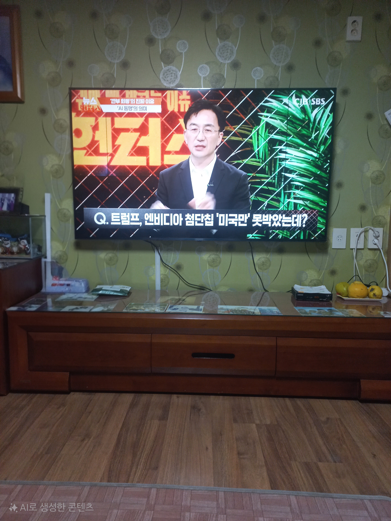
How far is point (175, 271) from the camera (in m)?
2.194
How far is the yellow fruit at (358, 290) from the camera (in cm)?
218.0
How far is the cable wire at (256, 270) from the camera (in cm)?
220.9
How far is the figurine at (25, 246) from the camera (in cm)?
215.8
